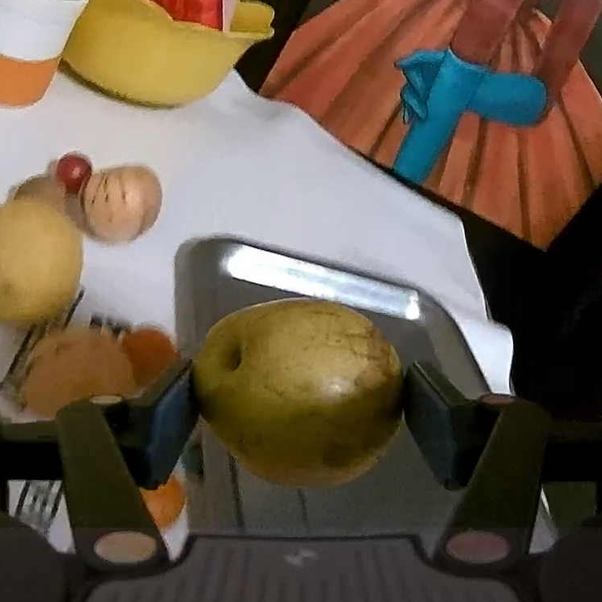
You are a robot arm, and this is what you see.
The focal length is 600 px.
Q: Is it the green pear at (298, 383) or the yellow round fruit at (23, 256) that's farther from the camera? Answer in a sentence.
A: Of the green pear at (298, 383) and the yellow round fruit at (23, 256), the one with the larger depth is the yellow round fruit.
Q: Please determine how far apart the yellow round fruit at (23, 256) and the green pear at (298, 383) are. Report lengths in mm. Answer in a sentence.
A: The Euclidean distance from the yellow round fruit at (23, 256) to the green pear at (298, 383) measures 158 millimetres.
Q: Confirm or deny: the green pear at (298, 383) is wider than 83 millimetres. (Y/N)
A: N.
